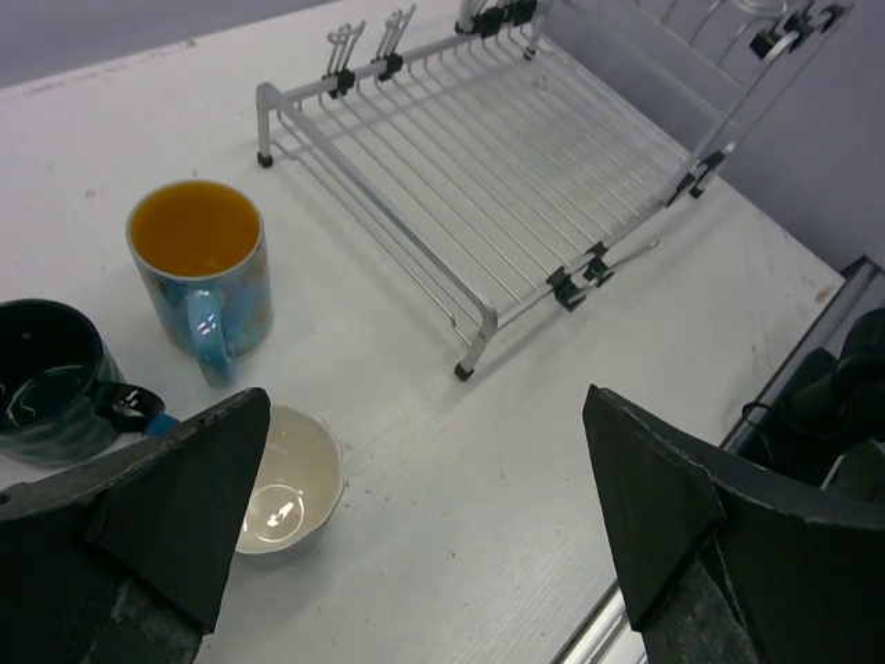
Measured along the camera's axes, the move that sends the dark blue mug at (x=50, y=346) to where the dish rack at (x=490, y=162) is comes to 315 millimeters right, 204 millimeters up and 252 millimeters forward.
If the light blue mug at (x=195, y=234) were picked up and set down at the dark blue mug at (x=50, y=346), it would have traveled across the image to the left.
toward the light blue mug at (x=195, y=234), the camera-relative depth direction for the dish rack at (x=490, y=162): closer
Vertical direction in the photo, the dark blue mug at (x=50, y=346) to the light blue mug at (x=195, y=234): up.
